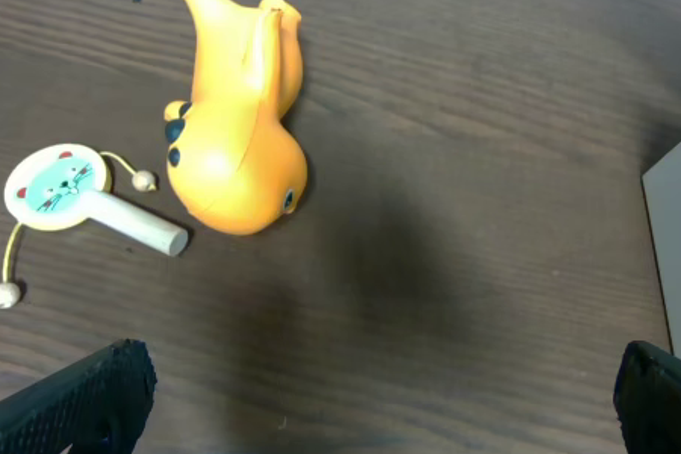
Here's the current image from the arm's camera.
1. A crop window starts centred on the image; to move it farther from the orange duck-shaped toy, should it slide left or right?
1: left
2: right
2: right
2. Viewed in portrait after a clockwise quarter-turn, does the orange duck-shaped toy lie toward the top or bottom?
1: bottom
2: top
2: top
